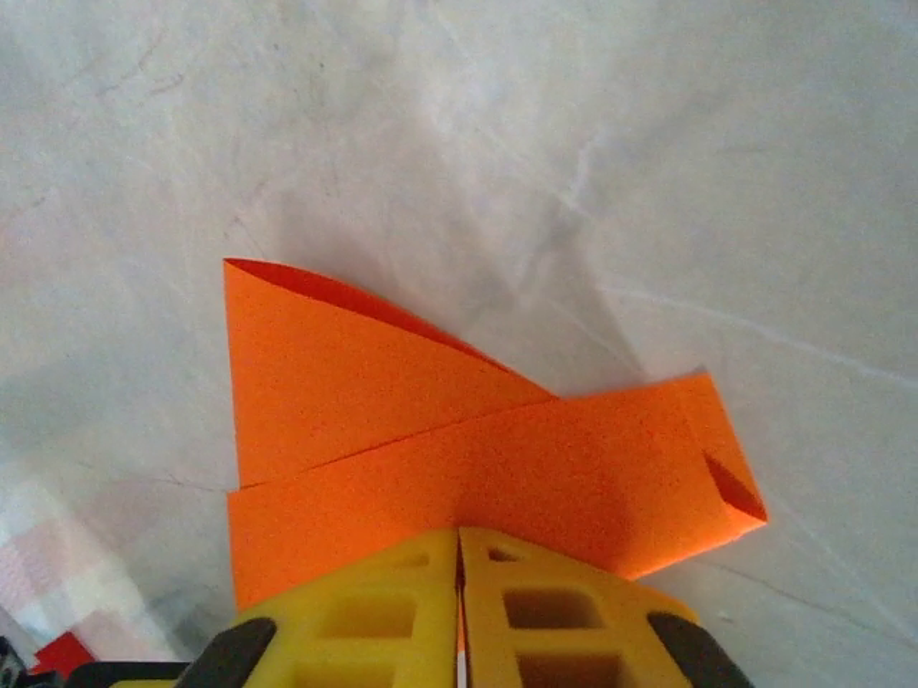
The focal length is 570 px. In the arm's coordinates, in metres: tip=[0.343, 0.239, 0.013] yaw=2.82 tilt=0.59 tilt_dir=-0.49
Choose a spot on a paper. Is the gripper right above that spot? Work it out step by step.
Paper: at (383, 433)
Where the gripper would land: (467, 552)
Offset right in the image ≈ -0.011 m
Offset up in the image ≈ 0.022 m
Image right, in the arm's axes = (cos(yaw), sin(yaw)) = (cos(2.82), sin(2.82)) = (-0.949, 0.316)
Image up, in the arm's axes = (-sin(yaw), cos(yaw)) = (-0.316, -0.949)
Move = offset right × image right + offset up × image up = -0.011 × (-0.949, 0.316) + 0.022 × (-0.316, -0.949) = (0.003, -0.024) m
Goal = tip + move = (0.343, 0.239) + (0.003, -0.024) = (0.346, 0.215) m
Distance to move = √(0.003² + (-0.024)²) = 0.024 m
Lined up (within 0.02 m)? 0.024 ≥ 0.02, so no
